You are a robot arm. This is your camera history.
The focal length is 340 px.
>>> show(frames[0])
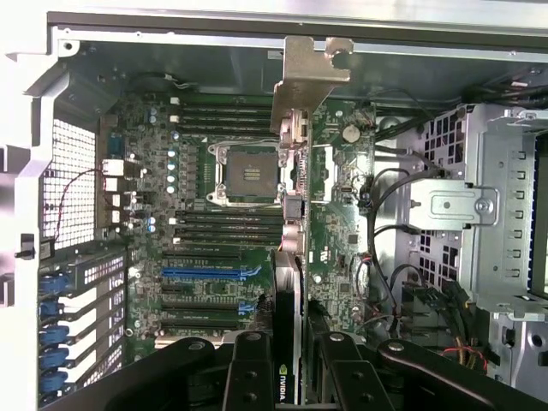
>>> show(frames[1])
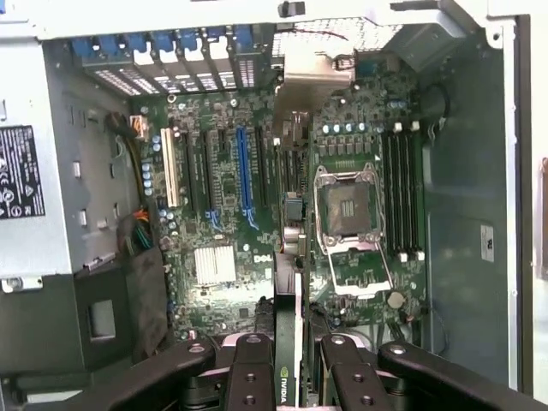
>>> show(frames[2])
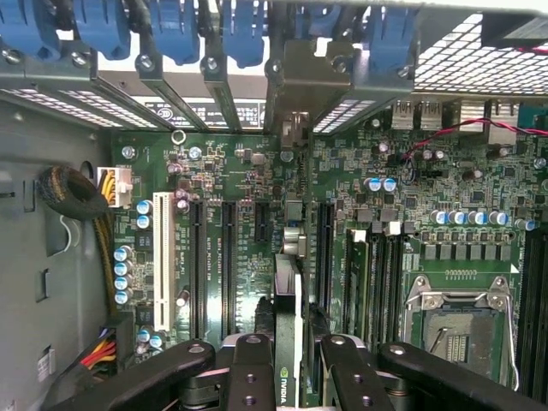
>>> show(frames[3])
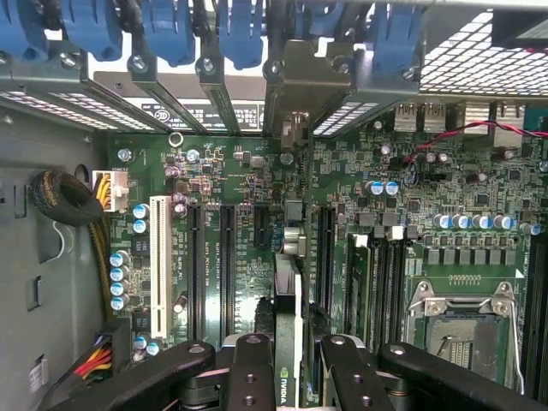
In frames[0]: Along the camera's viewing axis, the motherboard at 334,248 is 39.8 cm out.
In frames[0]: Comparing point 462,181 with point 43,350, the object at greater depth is point 462,181.
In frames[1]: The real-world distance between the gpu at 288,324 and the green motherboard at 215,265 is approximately 26.8 cm.
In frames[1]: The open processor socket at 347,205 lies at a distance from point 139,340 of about 25.5 cm.
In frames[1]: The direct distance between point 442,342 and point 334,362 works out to 35.4 cm.
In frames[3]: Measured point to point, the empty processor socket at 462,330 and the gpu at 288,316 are 15.4 cm apart.
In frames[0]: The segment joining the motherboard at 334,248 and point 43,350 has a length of 29.6 cm.
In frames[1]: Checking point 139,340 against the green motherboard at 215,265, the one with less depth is point 139,340.
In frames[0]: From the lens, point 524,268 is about 32.3 cm away.
